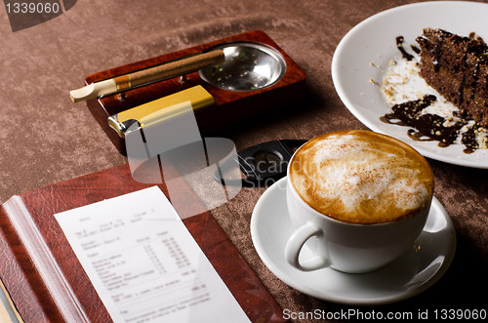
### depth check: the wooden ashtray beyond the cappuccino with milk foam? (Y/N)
Y

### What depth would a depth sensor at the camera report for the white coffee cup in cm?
42.5 cm

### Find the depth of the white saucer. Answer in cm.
45.3 cm

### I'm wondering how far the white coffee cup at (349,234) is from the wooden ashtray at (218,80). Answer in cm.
28.4 cm

